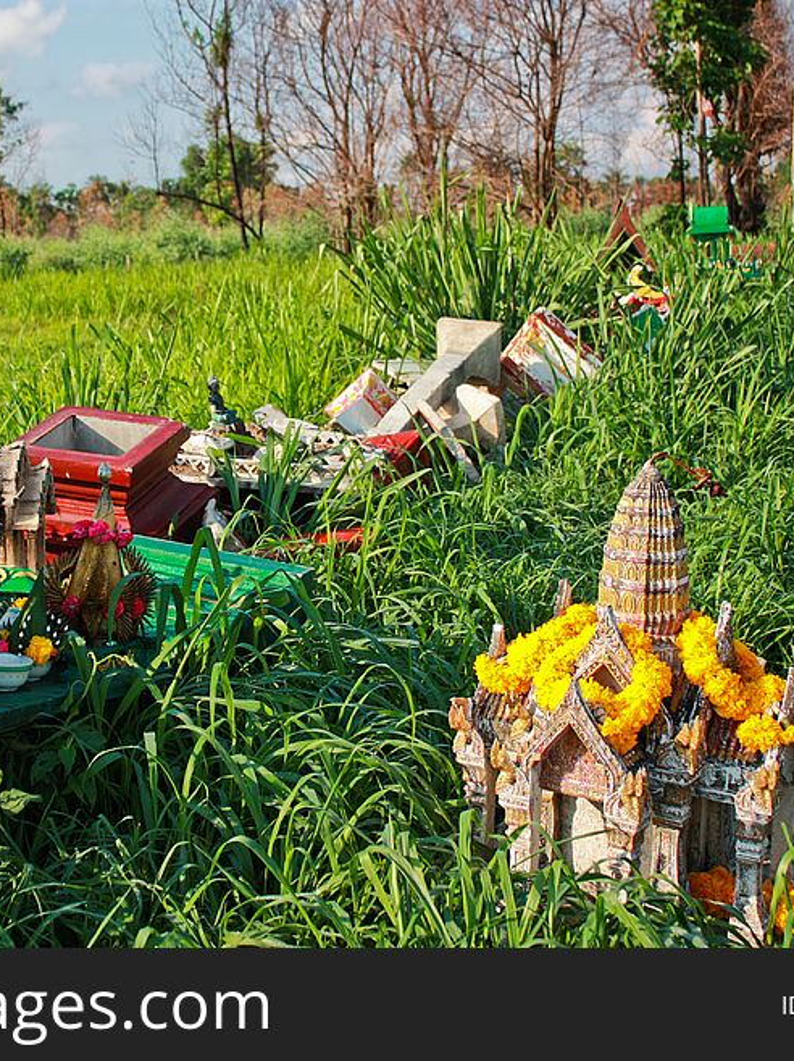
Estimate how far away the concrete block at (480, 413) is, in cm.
638.7
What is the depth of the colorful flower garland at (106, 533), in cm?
384.7
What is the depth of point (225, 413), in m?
5.83
